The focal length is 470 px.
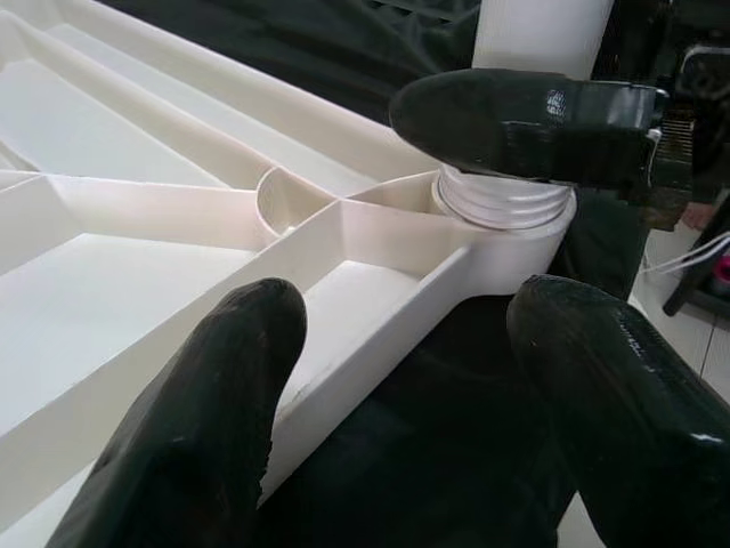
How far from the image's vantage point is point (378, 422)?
0.371ft

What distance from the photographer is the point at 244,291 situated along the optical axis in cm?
8.6

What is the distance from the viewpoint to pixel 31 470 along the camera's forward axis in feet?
0.283

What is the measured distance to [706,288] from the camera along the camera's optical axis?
0.816 meters

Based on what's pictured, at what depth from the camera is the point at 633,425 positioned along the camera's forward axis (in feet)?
0.196

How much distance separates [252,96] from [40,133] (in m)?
0.098

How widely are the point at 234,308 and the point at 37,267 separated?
10.7 centimetres

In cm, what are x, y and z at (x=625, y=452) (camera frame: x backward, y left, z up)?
(-6.2, -3.4, -2.3)

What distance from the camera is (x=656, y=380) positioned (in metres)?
0.061

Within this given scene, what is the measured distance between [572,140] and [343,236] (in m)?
0.073

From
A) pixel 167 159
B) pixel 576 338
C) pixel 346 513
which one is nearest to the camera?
pixel 576 338

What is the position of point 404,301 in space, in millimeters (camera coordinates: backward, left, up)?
(-105, -8, -6)

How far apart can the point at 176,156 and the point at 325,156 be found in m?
0.062

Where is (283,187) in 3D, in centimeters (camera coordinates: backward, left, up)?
(-14.9, 2.8, 2.8)

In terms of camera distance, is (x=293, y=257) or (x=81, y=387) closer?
(x=81, y=387)

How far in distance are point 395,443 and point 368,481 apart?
0.011m

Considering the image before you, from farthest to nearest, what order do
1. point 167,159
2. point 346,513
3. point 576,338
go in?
point 167,159 > point 346,513 > point 576,338

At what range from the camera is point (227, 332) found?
0.231ft

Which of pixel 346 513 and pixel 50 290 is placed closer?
pixel 346 513

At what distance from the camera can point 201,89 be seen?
0.230 metres

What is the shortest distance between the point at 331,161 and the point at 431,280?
9.8 centimetres

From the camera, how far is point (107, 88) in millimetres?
220

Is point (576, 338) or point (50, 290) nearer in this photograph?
point (576, 338)
